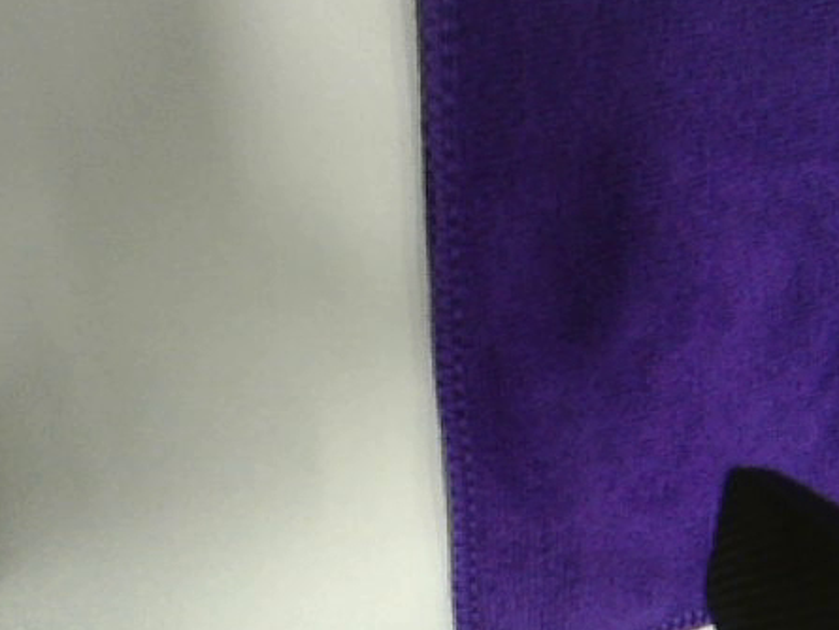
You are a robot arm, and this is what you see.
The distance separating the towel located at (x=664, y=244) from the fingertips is 72 mm.
